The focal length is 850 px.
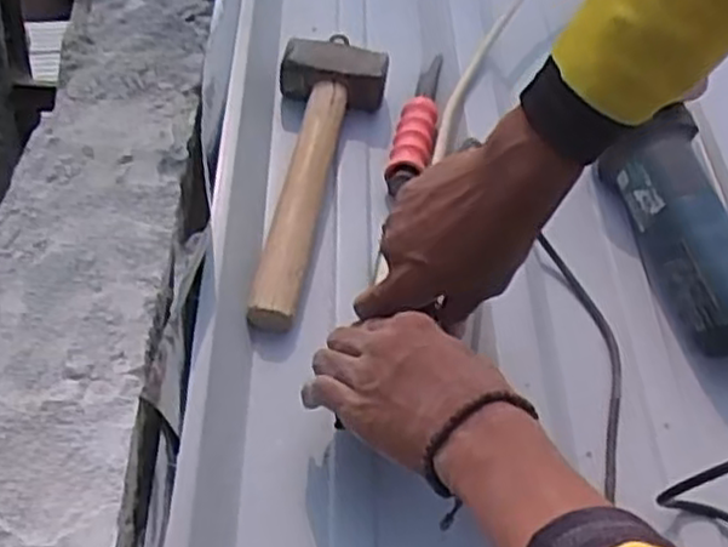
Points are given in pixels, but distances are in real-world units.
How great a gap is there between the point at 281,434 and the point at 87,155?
0.742 ft

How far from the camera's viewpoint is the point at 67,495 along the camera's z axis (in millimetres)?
418

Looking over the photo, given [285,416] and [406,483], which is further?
[285,416]

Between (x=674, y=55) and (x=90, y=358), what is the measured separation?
0.340m

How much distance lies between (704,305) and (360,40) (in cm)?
111.6

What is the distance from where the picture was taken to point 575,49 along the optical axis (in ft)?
1.410

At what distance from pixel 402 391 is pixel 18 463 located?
0.659 ft

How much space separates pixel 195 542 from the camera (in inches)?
18.55

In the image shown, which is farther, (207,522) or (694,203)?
(694,203)

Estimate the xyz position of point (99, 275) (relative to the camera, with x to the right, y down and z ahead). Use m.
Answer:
(-0.157, 0.001, 0.499)

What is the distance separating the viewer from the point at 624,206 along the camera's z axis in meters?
0.684

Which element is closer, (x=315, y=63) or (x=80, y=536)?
(x=80, y=536)

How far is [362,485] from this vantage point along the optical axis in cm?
49.6

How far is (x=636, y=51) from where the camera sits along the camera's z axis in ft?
1.353

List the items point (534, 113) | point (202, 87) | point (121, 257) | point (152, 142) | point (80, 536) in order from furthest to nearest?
point (202, 87) > point (152, 142) > point (121, 257) > point (534, 113) > point (80, 536)

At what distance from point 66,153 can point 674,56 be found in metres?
0.379

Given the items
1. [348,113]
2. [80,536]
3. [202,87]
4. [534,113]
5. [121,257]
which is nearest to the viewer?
[80,536]

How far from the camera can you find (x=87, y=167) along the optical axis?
1.821 feet

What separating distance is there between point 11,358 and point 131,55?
0.287 metres

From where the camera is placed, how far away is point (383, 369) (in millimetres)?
459

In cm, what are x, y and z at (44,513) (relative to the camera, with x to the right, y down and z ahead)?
(-15.7, 11.8, 41.1)

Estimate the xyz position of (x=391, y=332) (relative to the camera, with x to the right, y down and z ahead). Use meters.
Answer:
(0.015, 0.033, 0.474)

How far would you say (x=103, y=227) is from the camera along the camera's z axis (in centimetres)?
52.4
